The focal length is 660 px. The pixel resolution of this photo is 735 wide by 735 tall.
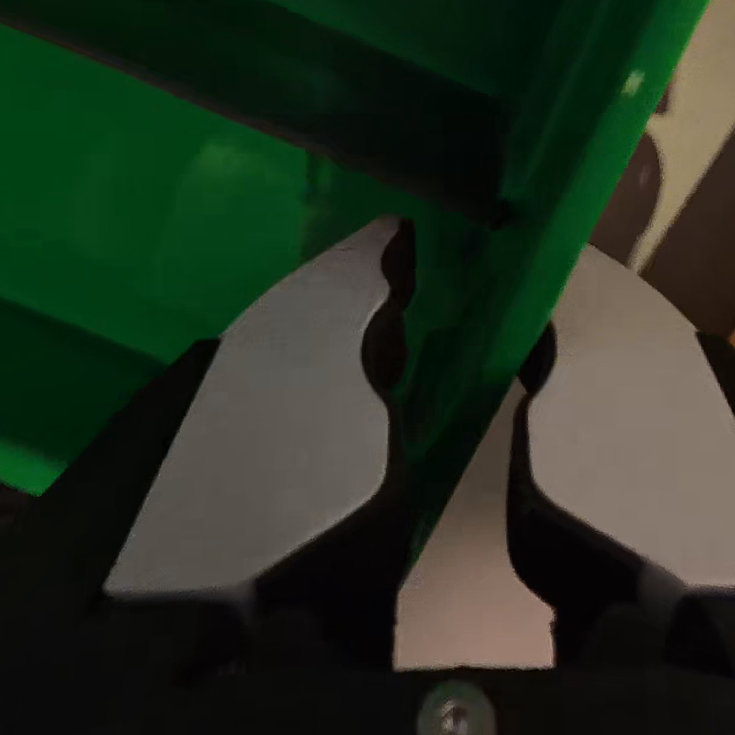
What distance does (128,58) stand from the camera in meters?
0.117

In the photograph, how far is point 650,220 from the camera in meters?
0.170

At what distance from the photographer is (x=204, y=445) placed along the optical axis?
8.5cm

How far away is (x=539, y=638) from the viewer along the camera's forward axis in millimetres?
277

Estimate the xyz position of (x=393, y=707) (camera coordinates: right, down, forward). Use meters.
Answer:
(0.003, 0.025, 0.056)

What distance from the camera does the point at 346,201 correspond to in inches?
7.37

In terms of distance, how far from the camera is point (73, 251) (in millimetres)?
222

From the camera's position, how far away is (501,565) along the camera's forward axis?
0.852 feet

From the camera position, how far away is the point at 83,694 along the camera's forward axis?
65 mm

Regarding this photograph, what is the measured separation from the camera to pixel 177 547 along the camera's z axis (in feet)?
0.245
